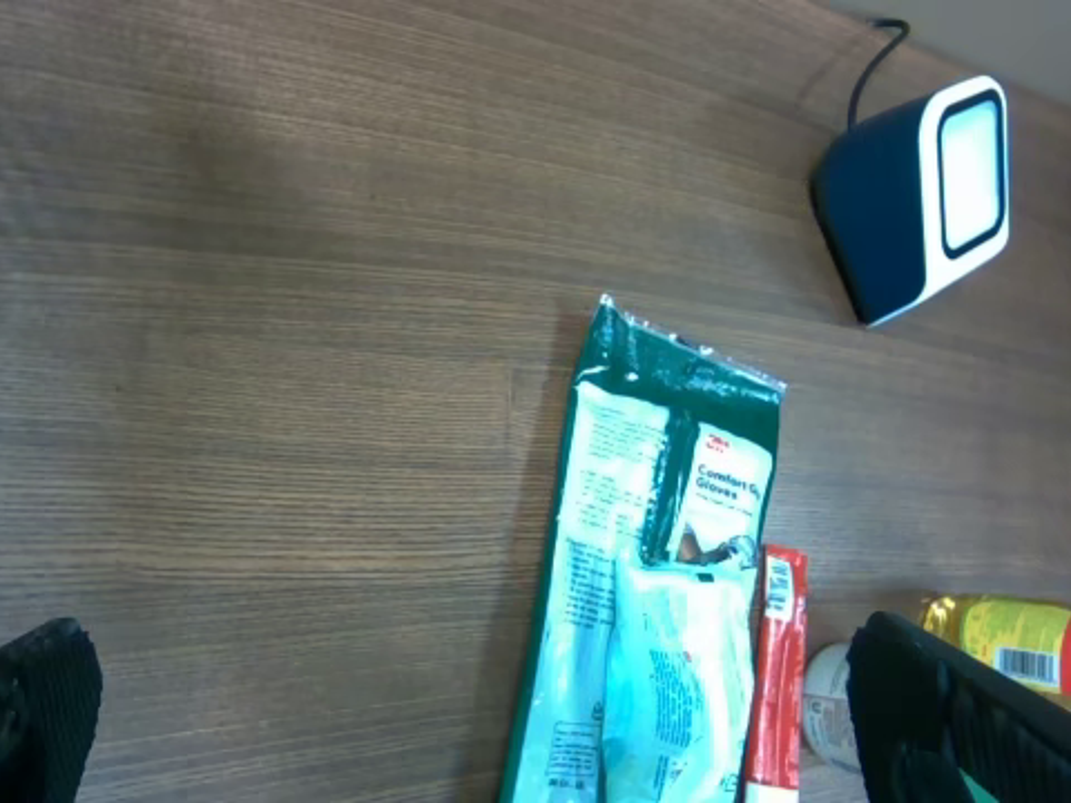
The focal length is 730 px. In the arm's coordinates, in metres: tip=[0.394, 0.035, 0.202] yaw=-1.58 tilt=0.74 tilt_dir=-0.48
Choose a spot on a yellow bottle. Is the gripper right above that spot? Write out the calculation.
Yellow bottle: pixel (1069, 654)
Spot straight below the gripper: (265, 574)
Offset right in the picture ≈ 0.400 m
Offset up in the picture ≈ -0.040 m
Picture right, in the arm's axes = (cos(yaw), sin(yaw)) = (cos(-1.58), sin(-1.58)) = (-0.009, -1.000)
Picture up, in the arm's axes = (-sin(yaw), cos(yaw)) = (1.000, -0.009)
Move = offset right × picture right + offset up × picture up = 0.400 × (-0.009, -1.000) + (-0.040) × (1.000, -0.009) = (-0.044, -0.400) m
Goal = tip + move = (0.394, 0.035) + (-0.044, -0.400) = (0.350, -0.365) m
Length of the move = √((-0.044)² + (-0.400)²) = 0.402 m
Lined up (within 0.02 m)? 0.402 ≥ 0.02, so no
